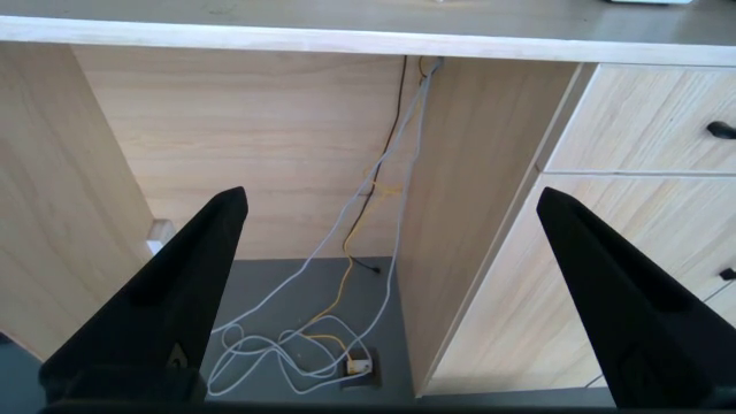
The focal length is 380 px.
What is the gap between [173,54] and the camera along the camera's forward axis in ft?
2.54

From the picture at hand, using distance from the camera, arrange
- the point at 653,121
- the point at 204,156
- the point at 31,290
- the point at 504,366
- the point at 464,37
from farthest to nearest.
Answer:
the point at 204,156
the point at 504,366
the point at 31,290
the point at 653,121
the point at 464,37

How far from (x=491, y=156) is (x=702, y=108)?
222mm

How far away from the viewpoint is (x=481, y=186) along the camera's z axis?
1.896 ft

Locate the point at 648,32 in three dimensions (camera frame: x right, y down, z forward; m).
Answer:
(0.243, -0.167, 0.340)

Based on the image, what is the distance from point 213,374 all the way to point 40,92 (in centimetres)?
76.2

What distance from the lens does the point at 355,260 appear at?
4.163 feet

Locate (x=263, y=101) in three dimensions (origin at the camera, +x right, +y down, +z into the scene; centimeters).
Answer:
(-23.6, -26.7, 86.1)

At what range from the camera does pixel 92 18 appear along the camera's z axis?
11.07 inches

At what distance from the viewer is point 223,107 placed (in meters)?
0.86

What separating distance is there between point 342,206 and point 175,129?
0.47 m

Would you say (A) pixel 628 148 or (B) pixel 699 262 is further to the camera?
(B) pixel 699 262

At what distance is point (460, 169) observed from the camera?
664mm

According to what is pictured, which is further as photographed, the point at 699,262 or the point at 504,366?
the point at 504,366

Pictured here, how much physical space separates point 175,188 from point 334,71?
0.54 metres

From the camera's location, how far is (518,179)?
466 millimetres

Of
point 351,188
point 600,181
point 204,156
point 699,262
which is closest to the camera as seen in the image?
point 600,181

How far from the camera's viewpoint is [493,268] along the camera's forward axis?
0.56m

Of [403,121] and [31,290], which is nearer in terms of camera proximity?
[31,290]

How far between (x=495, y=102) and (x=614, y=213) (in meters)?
0.21

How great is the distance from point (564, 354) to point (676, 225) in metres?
0.40

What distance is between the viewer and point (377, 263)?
126.4cm

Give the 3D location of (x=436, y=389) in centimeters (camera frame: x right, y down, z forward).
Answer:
(15.4, 39.0, 91.4)
